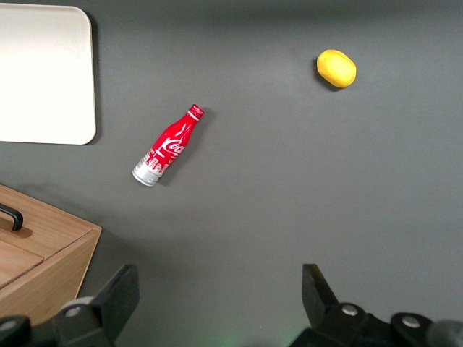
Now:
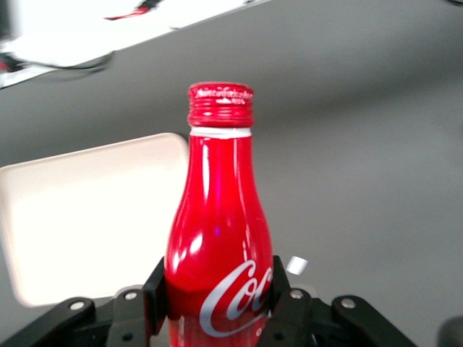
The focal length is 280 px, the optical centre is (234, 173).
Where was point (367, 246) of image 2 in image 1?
[215, 137]
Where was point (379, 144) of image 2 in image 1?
[237, 59]
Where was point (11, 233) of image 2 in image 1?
out of view
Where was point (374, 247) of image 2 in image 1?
[219, 139]
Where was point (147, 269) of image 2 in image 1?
[35, 126]
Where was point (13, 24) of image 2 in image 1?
out of view
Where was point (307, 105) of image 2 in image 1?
[189, 13]
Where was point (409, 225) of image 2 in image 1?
[247, 126]
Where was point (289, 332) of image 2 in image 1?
on the gripper
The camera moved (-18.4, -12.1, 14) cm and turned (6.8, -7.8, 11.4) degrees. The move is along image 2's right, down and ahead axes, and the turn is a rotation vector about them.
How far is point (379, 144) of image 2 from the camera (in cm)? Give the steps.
Match in image 1: (237, 59)
Lens distortion: small
Corrected for the turn = (237, 59) rotated by (-6.8, 7.8, -11.4) degrees = (256, 93)
Disparity in x = 256 - 379 = -123 px
Pixels from centre = 256 - 234 = 22 px
Depth = (focal length * move right - pixels from centre * move ahead) / disparity = (280 * (-18.4) - 22 * 14) / (-123) = (-5152 - 308) / (-123) = -5460 / (-123) = 44.4 cm
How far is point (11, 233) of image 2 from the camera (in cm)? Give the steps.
Match in image 1: out of view, so can't triangulate
Depth ~ 52.6 cm
